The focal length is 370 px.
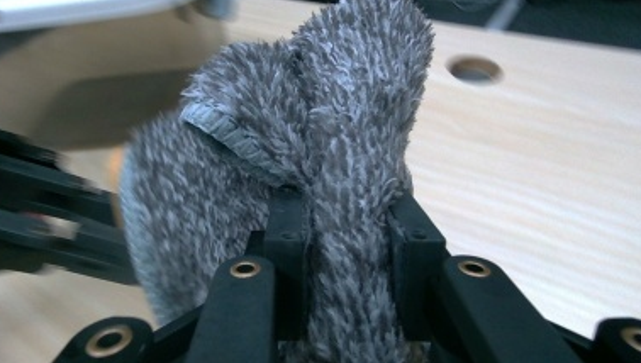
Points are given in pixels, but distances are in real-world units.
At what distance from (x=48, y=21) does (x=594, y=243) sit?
365mm

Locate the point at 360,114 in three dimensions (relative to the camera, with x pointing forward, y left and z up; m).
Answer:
(0.090, -0.010, 0.016)

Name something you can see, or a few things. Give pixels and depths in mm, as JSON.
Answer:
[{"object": "grey shaggy cloth", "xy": [329, 117], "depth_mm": 90}]

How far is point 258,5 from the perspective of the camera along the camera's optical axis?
51.0 cm

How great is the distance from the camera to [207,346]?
0.05 metres

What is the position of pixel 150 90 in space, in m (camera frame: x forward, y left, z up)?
(0.378, 0.179, 0.095)

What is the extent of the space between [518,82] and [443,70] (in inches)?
2.70

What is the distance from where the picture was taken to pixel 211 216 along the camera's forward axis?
0.09 m

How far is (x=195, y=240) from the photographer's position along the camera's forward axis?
92 mm

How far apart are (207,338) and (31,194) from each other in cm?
16.4

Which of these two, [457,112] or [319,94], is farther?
[457,112]

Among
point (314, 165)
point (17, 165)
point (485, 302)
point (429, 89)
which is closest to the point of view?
point (485, 302)

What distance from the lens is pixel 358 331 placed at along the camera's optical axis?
0.07 metres

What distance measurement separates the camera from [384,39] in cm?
9.9

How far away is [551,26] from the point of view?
1624mm

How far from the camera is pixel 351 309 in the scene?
0.248 ft

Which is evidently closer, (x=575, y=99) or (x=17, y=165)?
(x=17, y=165)

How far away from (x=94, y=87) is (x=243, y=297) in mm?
422
